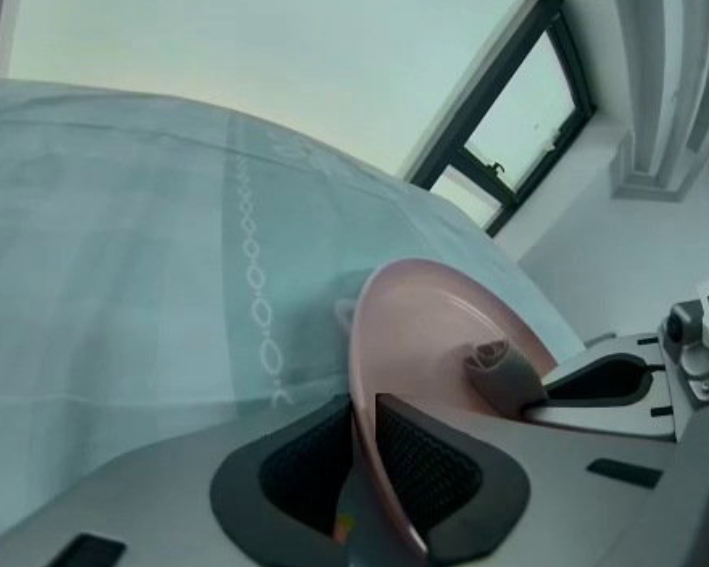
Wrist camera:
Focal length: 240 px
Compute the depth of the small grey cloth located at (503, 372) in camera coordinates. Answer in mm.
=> 145 millimeters
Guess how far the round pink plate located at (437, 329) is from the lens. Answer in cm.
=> 18.2 centimeters
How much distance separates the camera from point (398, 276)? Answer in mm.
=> 176 millimeters
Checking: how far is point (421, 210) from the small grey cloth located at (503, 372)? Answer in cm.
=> 38.3 centimeters
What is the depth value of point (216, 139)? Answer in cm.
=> 25.6 centimeters
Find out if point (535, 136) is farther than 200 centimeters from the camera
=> no
